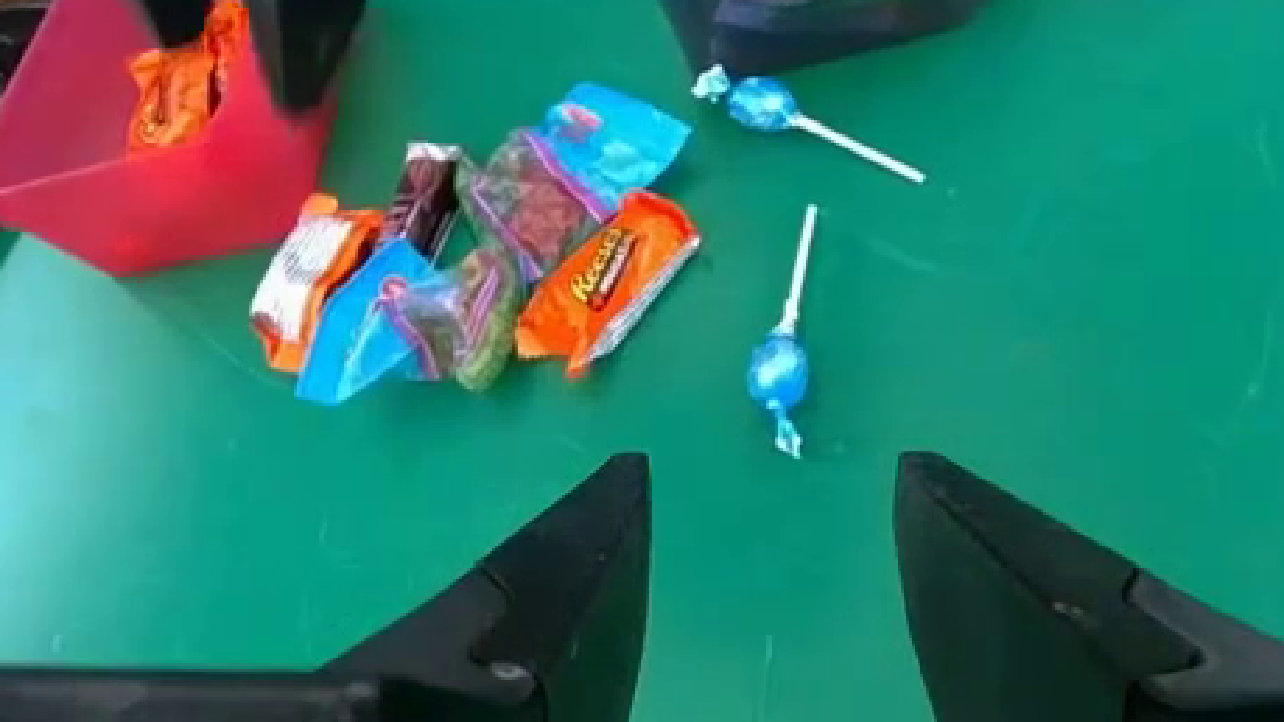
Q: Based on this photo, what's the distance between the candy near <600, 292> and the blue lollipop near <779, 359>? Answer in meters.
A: 0.068 m
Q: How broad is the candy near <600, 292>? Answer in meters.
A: 0.033 m
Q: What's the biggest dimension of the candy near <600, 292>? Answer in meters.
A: 0.071 m
